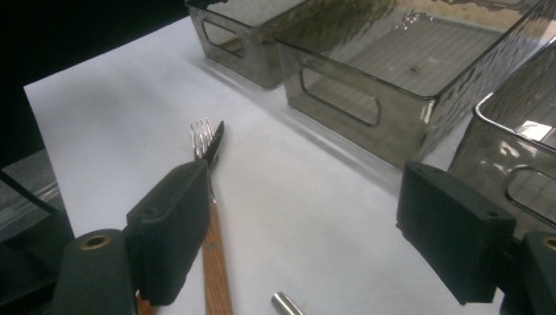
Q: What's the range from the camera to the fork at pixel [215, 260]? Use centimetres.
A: about 20 cm
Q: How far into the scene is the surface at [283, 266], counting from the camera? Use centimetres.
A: about 20 cm
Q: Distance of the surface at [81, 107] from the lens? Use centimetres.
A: about 38 cm
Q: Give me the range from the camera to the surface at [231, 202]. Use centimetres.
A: about 24 cm
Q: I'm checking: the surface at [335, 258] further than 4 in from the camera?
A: yes
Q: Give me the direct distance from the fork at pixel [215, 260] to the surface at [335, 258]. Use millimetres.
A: about 82 mm
